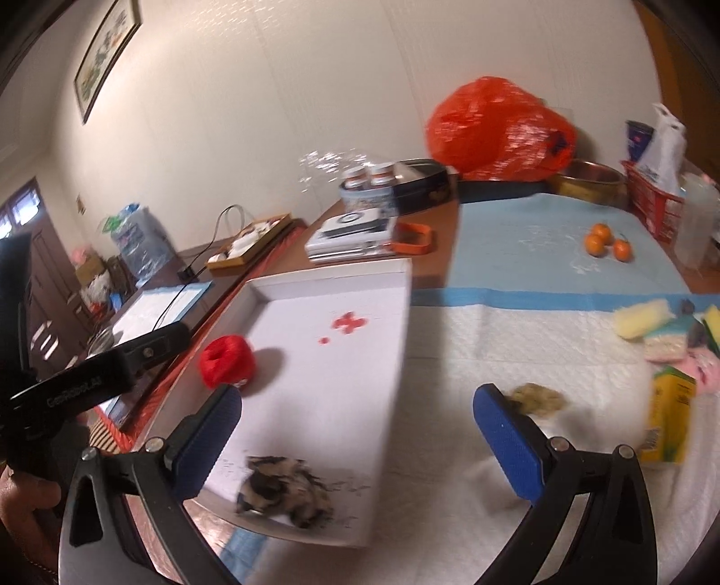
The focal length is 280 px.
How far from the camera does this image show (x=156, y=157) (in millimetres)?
960

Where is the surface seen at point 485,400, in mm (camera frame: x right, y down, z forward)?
(52, 39, 99)

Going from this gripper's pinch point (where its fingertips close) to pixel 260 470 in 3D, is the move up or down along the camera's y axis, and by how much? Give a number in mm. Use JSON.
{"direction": "down", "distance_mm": 80}

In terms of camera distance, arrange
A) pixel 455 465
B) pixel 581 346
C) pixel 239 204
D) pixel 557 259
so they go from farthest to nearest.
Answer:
pixel 239 204
pixel 557 259
pixel 581 346
pixel 455 465

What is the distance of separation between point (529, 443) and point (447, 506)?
130 millimetres

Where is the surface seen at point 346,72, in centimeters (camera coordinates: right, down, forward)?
(-3.1, -64.1, 56.7)

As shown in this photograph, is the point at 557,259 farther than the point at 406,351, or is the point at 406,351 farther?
the point at 557,259

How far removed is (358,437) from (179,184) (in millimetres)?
1366

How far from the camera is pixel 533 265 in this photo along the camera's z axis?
1.032ft

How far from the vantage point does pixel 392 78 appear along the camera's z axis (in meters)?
0.550

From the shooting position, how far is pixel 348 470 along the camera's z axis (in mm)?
190

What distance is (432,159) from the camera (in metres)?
0.634

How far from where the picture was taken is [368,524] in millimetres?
152

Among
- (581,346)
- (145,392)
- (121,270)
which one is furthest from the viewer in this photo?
(121,270)

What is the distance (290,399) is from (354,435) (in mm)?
81

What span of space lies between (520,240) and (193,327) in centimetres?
69.7

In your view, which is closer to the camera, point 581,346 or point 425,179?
point 581,346

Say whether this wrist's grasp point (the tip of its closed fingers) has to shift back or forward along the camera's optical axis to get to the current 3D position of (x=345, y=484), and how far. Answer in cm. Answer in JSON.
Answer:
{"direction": "forward", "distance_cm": 5.2}

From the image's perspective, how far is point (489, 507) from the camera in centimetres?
13.7

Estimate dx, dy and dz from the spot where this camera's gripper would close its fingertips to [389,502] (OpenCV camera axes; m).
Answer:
(0.022, 0.108, 0.034)

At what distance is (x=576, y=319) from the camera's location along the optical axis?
229mm

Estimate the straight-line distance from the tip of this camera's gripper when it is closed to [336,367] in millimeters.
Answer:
155

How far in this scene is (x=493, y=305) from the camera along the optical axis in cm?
28.4

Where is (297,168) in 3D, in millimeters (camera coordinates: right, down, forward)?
(-201, -450, 832)

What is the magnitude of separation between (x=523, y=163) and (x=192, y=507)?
66.8 cm

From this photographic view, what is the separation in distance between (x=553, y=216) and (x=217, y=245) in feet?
3.877
